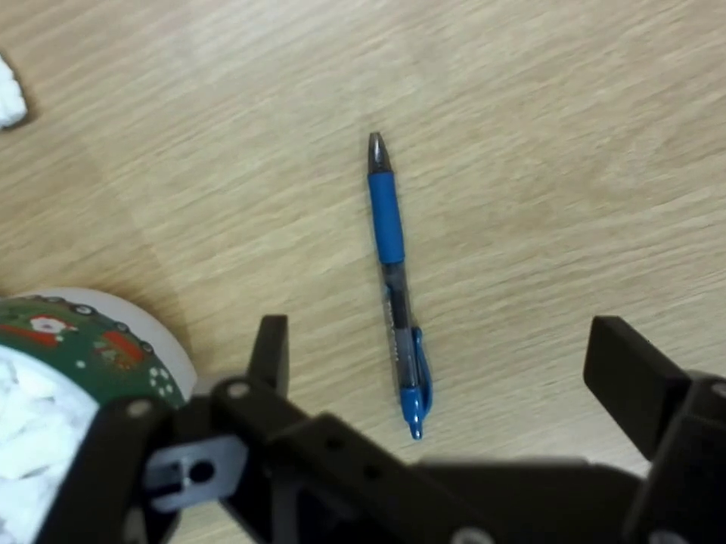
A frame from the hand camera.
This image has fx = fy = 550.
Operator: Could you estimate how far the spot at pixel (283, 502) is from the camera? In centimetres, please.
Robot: roughly 9.6 cm
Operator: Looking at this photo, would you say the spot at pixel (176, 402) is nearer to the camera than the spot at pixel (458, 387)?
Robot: yep
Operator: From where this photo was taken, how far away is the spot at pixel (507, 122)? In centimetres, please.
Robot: roughly 22.9 cm
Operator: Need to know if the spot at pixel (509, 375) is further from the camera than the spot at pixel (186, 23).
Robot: yep
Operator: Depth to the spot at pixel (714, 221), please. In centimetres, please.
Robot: roughly 23.6 cm
